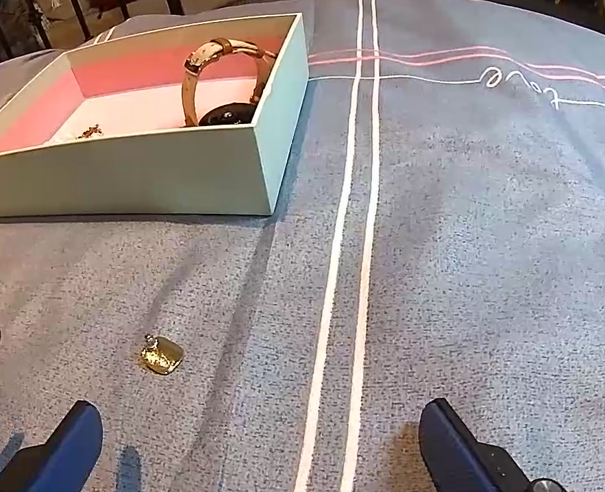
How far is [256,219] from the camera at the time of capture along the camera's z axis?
0.191 meters

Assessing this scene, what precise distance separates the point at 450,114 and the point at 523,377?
0.165 metres

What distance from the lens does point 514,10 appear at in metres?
0.364

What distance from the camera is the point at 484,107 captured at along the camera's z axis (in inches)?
9.32

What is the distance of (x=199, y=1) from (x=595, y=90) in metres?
1.318

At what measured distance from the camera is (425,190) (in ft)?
0.627

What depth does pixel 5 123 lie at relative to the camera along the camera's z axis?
0.231 metres

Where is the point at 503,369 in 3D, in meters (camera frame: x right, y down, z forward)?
(0.069, 0.039, 0.126)

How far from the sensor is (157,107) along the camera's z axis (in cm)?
28.2

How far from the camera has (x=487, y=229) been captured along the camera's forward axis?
6.76 inches

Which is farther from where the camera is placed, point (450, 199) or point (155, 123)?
point (155, 123)

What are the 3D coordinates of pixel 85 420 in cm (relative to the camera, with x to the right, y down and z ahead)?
(-5.7, 4.5, 9.4)

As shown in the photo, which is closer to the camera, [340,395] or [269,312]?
[340,395]

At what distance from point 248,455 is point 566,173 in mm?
205

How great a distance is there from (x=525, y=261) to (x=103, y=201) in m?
0.200

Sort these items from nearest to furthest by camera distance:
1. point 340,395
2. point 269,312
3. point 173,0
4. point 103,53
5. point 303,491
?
point 303,491
point 340,395
point 269,312
point 103,53
point 173,0

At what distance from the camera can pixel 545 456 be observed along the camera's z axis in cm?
10.2

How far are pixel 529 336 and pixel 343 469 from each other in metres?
0.080

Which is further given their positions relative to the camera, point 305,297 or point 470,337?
point 305,297

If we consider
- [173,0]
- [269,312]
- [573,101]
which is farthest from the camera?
[173,0]

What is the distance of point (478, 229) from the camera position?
172 millimetres

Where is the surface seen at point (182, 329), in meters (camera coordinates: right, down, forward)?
(-0.045, 0.031, 0.153)

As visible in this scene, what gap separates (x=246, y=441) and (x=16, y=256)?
16.5cm
